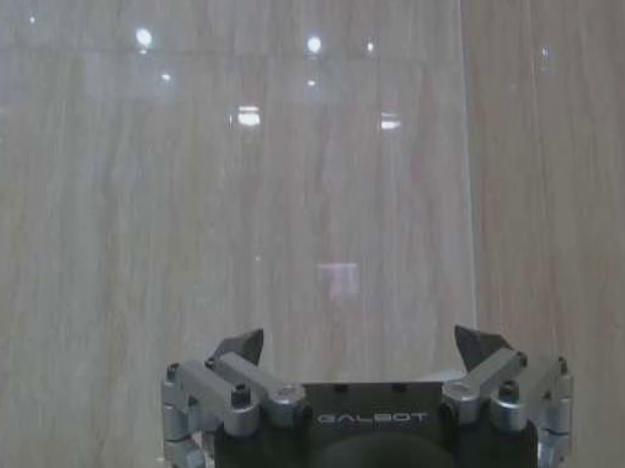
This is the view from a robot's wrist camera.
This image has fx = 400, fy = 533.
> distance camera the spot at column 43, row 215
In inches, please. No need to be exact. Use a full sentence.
In this image, the depth of the spot at column 43, row 215 is roughly 31 inches.
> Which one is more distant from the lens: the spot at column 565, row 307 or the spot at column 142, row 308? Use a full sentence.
Ranking the spot at column 565, row 307 and the spot at column 142, row 308 by depth, the farther comes out as the spot at column 142, row 308.
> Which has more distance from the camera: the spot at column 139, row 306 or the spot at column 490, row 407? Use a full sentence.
Out of the spot at column 490, row 407 and the spot at column 139, row 306, the one further from the camera is the spot at column 139, row 306.
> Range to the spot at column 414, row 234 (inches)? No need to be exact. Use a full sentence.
The distance between the lens and the spot at column 414, row 234 is 31 inches.
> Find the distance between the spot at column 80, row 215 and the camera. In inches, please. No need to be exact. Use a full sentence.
From where the picture was taken, the spot at column 80, row 215 is about 31 inches away.
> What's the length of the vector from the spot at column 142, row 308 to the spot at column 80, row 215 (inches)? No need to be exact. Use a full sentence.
In the real scene, the spot at column 142, row 308 and the spot at column 80, row 215 are separated by 7 inches, point to point.
